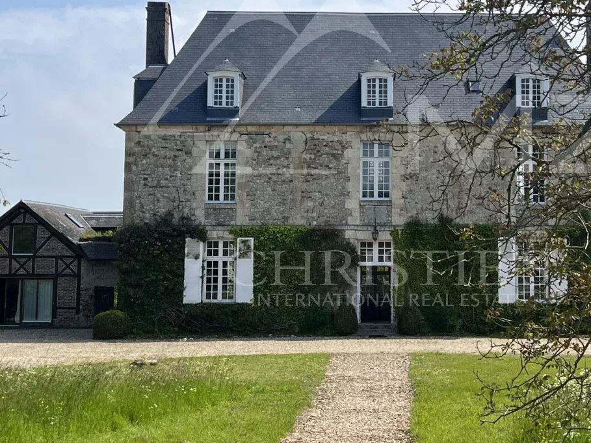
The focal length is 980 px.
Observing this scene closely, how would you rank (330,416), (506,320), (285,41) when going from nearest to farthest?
(506,320) → (330,416) → (285,41)

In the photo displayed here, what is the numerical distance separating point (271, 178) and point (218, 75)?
299cm

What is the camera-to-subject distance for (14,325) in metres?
30.5

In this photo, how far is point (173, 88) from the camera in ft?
84.8

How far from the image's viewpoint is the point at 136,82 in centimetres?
2758

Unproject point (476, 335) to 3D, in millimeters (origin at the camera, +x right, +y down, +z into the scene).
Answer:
(4502, 2834, 24340)

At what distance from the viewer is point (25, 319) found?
102ft

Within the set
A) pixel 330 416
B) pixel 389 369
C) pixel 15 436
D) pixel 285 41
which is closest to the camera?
pixel 15 436

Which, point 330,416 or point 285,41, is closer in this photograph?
point 330,416

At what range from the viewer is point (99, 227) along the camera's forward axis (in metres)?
36.9

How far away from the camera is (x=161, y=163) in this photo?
25.4 metres

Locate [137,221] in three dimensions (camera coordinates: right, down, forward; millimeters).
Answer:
(-3988, -36, 25514)

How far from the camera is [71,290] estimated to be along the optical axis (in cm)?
3055

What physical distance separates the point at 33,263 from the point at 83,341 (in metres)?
7.02

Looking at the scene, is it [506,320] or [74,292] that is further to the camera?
[74,292]

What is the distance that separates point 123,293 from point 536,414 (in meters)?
20.3

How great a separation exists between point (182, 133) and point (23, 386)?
14.0m

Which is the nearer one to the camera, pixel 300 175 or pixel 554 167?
pixel 554 167

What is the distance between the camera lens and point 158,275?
2517 cm

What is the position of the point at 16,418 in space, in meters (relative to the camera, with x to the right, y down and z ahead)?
(-2.65, 1.87, 9.86)

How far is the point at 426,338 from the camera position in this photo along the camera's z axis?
23.4 meters

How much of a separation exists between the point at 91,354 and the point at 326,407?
914 centimetres

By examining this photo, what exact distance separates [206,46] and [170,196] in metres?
4.34
